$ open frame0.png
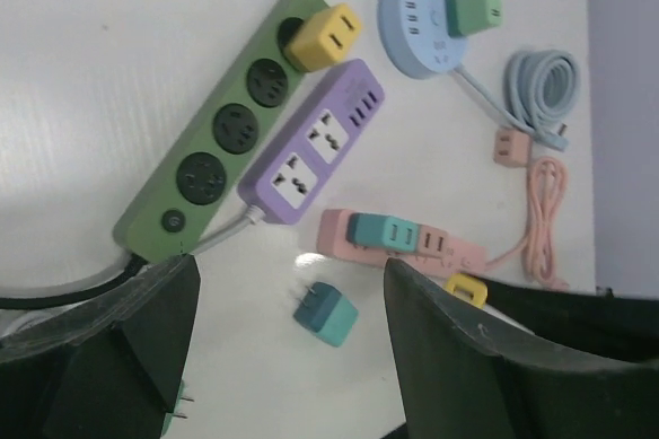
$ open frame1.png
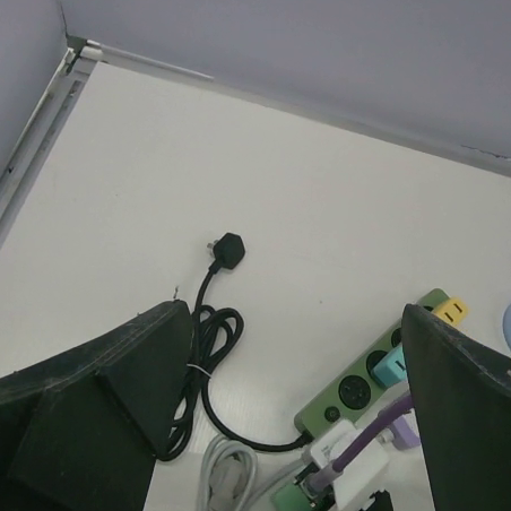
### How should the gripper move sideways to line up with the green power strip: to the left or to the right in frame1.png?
right

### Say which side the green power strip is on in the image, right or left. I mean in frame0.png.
left

